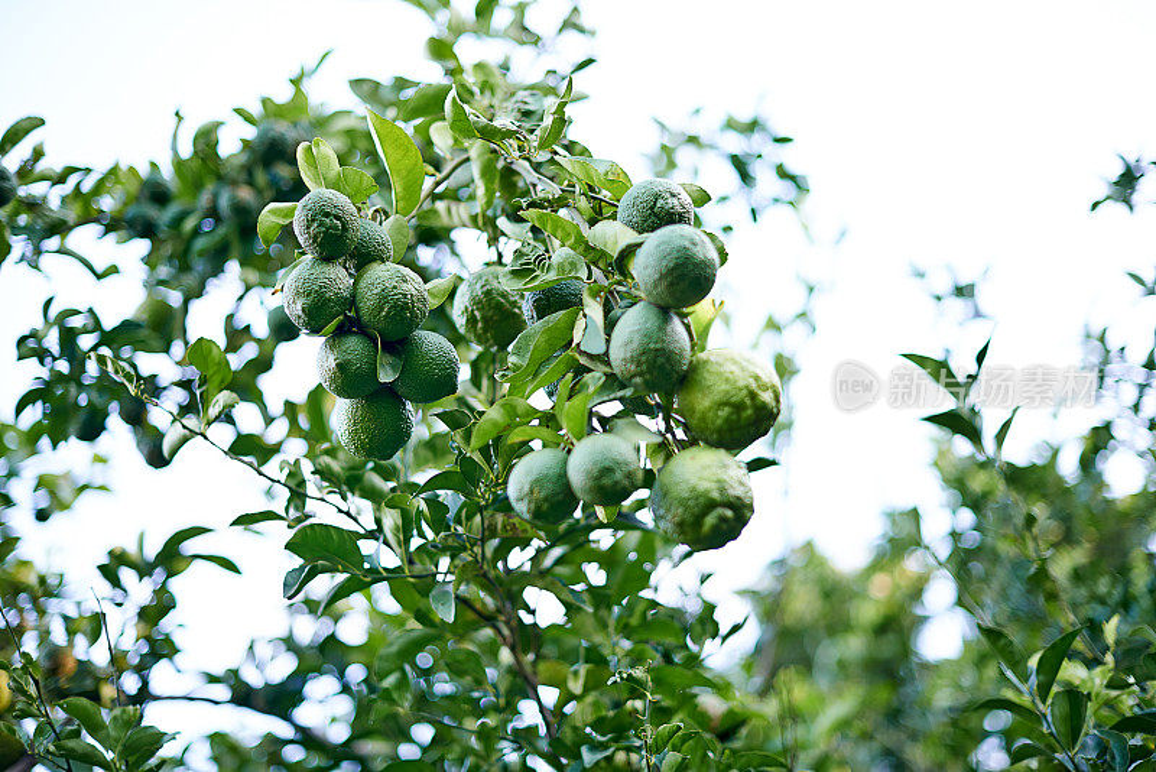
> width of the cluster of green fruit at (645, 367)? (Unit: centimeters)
15.5 cm
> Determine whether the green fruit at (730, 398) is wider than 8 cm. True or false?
false
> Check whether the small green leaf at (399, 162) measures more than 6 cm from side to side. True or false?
false
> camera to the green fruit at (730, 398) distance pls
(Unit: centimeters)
55.8 cm
